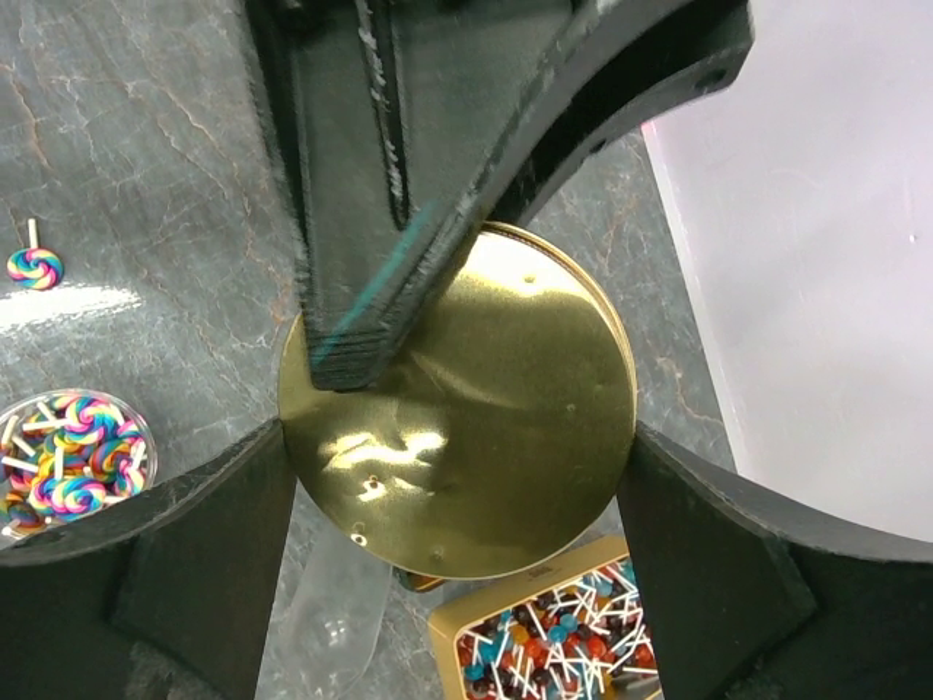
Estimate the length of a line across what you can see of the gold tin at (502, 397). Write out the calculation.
Actual size: about 8.1 cm
Edge pixels: (310, 493), (626, 336)
Apparent size = sqrt((626 - 310)^2 + (493 - 336)^2) = 353 px
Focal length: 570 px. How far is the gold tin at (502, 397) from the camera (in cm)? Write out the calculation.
Distance from the camera = focal length * actual size / apparent size = 570 * 8.1 / 353 = 13.1 cm
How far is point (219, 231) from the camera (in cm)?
40.0
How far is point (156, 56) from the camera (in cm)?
39.7
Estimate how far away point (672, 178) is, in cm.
58.9
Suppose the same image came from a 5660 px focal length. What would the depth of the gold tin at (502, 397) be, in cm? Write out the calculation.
Distance from the camera = focal length * actual size / apparent size = 5660 * 8.1 / 353 = 129.9 cm
